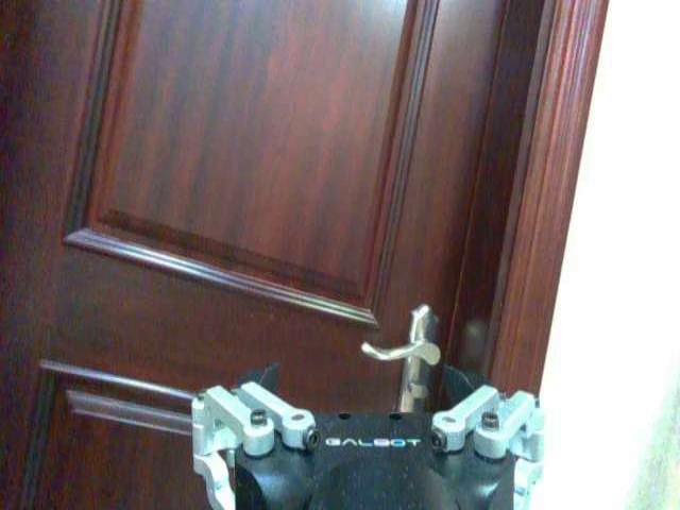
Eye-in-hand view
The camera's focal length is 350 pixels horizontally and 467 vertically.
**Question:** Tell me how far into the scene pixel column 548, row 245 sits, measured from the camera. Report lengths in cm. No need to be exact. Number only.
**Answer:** 45

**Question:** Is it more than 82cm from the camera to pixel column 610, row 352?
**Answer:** no

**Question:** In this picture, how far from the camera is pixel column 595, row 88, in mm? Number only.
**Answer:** 449

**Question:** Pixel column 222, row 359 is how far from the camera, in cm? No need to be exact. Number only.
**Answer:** 47

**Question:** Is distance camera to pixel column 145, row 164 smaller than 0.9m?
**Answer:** yes

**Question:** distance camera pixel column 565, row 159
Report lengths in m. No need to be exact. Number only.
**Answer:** 0.45

